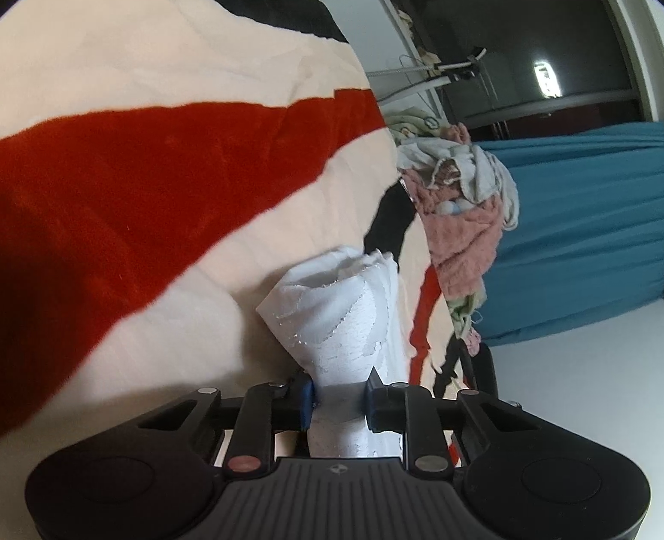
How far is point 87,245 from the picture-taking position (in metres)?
0.088

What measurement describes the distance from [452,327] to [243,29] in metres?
0.771

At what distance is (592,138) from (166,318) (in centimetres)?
199.3

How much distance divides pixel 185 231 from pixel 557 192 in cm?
193.1

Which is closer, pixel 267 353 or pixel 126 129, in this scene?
pixel 126 129

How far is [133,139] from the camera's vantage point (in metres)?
0.112

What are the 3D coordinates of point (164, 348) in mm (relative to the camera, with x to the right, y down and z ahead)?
(-68, 30, 113)

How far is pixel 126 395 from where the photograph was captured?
9.1cm

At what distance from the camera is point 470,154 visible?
3.899ft

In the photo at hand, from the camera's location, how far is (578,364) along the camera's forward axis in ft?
5.073

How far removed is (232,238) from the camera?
0.557 feet

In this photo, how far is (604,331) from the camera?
161.5 cm

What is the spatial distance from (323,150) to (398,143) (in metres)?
1.073

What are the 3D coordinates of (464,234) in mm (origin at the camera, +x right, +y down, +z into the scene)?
(514, -145, 1164)

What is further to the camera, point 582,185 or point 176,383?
point 582,185

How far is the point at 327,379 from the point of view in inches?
4.84

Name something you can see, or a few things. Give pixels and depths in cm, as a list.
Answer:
- plush blanket (122,201): 10.5 cm
- teal curtain (594,231): 146.9 cm
- white garment (341,334): 12.5 cm
